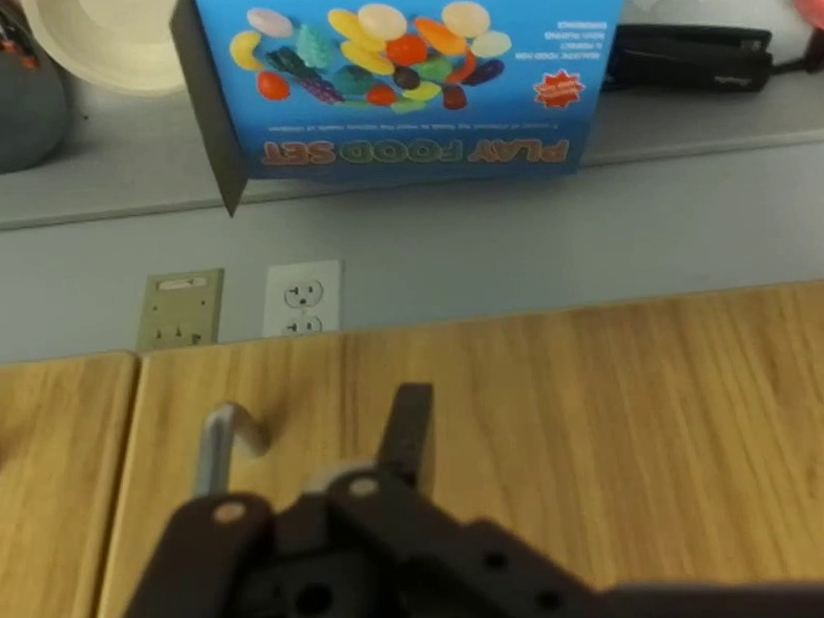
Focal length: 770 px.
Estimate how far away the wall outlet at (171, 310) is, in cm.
67.3
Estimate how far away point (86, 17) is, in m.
0.665
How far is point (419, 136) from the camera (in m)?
0.600
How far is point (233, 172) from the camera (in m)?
0.595
